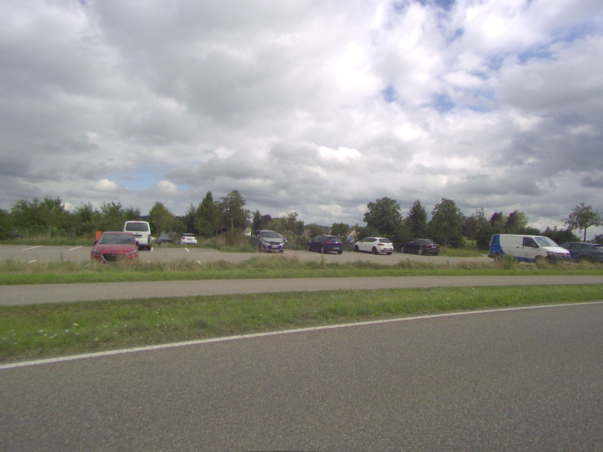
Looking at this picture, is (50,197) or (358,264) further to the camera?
(50,197)

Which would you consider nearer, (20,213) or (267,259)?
(267,259)

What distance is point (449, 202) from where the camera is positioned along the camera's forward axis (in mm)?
37912

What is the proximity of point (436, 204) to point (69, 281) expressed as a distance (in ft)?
115

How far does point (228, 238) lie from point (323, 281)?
19275mm

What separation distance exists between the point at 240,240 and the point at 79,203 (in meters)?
56.9

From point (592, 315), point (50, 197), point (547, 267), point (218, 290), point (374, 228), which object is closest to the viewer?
point (592, 315)

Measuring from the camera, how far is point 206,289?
8889mm

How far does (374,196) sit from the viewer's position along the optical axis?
40.4 metres

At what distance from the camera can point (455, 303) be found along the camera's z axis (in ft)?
24.3

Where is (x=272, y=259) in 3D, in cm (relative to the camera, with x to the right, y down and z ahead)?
(-133, 147, 1670)

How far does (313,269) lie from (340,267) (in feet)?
3.69

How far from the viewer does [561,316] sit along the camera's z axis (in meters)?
6.80

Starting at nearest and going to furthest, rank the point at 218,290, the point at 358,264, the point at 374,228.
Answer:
the point at 218,290 → the point at 358,264 → the point at 374,228

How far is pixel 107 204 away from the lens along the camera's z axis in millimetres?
50105

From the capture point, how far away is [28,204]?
5218 cm

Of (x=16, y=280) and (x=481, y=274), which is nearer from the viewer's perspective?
(x=16, y=280)

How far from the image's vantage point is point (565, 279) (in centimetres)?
1486

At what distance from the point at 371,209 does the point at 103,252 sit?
29262mm

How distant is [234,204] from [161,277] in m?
20.7

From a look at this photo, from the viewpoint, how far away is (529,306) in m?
7.55

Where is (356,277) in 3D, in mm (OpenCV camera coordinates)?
(1849, 1655, 12630)

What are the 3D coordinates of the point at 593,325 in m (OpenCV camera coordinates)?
(4.70, 1.55, 6.22)
